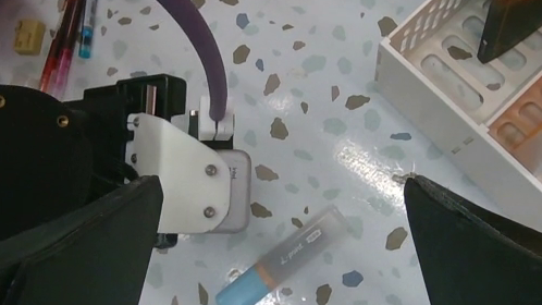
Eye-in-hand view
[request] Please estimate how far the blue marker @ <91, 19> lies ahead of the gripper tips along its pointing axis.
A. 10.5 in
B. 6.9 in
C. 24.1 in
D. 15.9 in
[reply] A
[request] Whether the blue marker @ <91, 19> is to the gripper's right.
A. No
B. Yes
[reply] A
